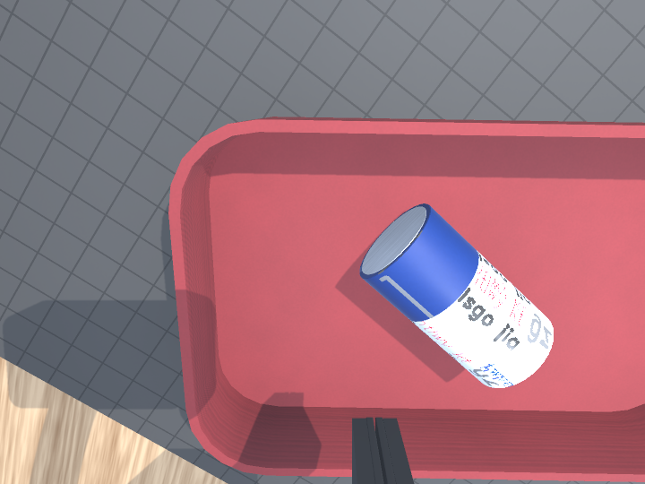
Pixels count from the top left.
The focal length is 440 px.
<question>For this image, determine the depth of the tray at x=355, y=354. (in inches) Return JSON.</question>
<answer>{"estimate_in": 7.1}</answer>
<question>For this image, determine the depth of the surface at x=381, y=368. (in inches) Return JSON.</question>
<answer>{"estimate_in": 7.2}</answer>
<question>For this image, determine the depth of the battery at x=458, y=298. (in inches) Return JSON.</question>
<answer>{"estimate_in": 5.4}</answer>
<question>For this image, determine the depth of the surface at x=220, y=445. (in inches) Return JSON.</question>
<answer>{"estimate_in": 6.1}</answer>
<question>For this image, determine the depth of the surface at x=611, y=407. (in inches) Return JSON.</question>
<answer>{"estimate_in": 7.4}</answer>
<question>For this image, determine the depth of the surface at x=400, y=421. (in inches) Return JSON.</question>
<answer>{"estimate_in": 7.1}</answer>
